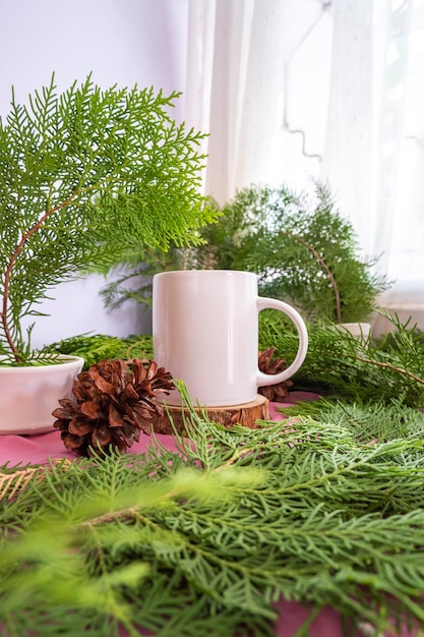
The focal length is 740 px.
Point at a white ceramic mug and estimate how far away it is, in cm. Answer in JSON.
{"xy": [216, 335], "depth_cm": 58.4}
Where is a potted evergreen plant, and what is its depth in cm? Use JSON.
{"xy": [279, 254], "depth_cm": 83.9}
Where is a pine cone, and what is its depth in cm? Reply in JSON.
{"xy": [111, 406], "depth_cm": 52.5}
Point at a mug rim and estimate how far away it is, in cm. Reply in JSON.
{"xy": [205, 272], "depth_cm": 58.2}
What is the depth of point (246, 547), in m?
0.357
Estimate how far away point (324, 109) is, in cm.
98.1
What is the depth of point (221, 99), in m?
1.065
